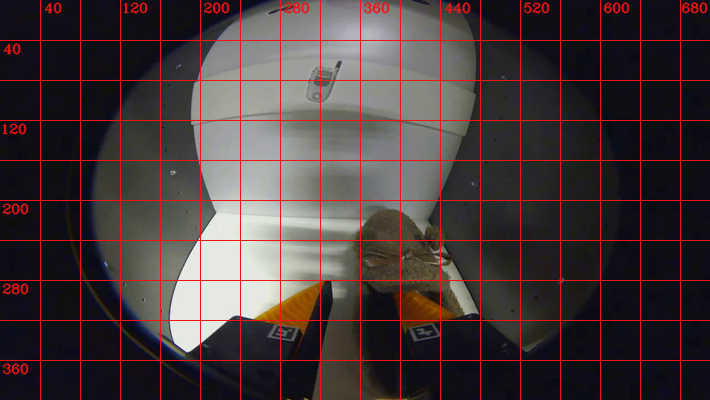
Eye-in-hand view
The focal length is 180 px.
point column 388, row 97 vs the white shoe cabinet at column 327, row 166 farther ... The white shoe cabinet at column 327, row 166.
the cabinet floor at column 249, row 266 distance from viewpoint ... 7 inches.
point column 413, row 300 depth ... 4 inches.
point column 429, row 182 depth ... 9 inches.
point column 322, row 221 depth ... 10 inches.
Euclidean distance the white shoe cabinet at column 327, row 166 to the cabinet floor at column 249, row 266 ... 6 inches.
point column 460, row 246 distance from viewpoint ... 8 inches.
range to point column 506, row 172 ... 5 inches.
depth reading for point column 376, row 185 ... 9 inches.
